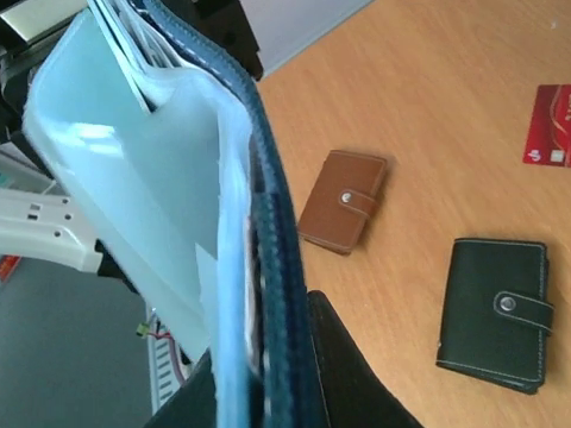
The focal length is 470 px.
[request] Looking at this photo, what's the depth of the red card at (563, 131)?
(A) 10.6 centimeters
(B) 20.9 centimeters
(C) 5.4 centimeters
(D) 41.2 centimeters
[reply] (D) 41.2 centimeters
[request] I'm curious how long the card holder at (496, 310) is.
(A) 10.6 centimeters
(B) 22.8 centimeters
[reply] (A) 10.6 centimeters
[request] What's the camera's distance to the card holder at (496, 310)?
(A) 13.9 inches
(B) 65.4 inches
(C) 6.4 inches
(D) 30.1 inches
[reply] (A) 13.9 inches
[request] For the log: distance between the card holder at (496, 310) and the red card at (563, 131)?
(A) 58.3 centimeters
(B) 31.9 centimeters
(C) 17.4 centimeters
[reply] (C) 17.4 centimeters
